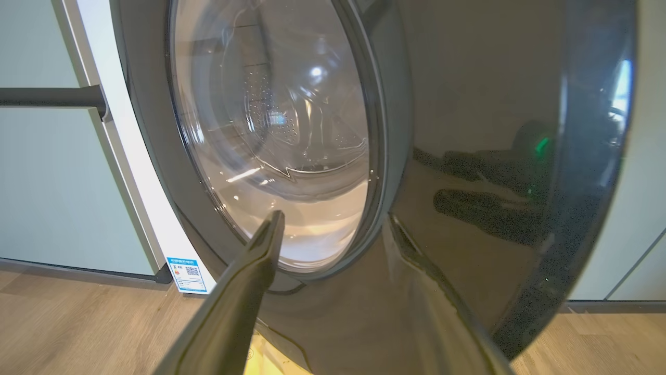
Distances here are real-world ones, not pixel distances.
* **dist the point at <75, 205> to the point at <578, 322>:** 117.5 cm
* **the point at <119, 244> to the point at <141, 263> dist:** 6.3 cm
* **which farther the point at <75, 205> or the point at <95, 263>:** the point at <95, 263>
